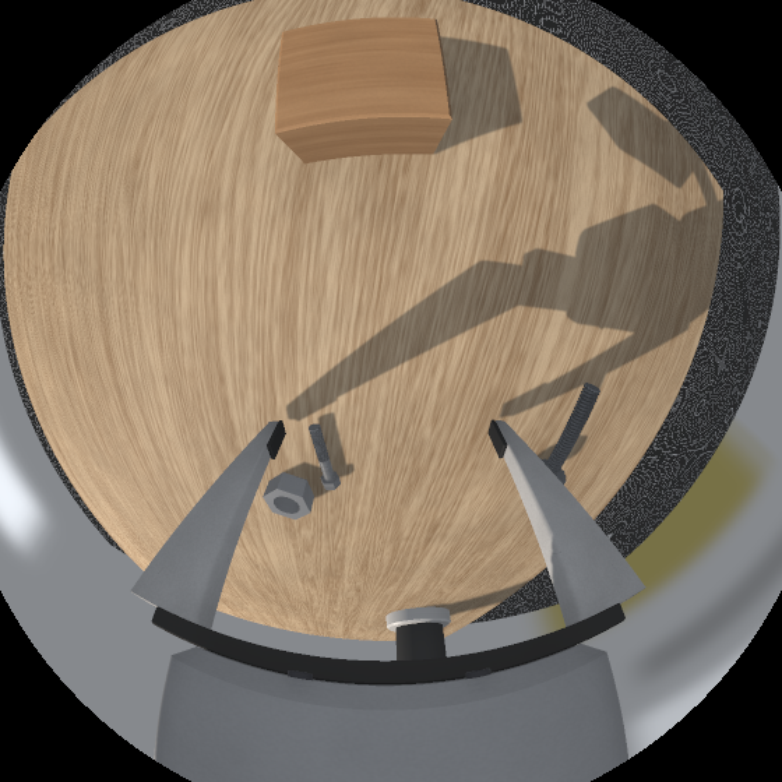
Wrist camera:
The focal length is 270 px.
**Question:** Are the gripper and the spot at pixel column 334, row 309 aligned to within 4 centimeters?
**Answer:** No.

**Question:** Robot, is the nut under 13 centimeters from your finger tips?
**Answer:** Yes.

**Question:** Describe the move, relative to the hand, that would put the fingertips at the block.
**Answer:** 0.6 centimeters left / 12.0 centimeters up / 2.3 centimeters back.

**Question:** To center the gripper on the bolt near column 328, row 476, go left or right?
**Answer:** Left.

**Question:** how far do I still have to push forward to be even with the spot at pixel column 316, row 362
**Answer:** 0.7 centimeters.

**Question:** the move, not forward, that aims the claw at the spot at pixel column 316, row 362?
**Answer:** 3.0 centimeters left / 3.0 centimeters up.

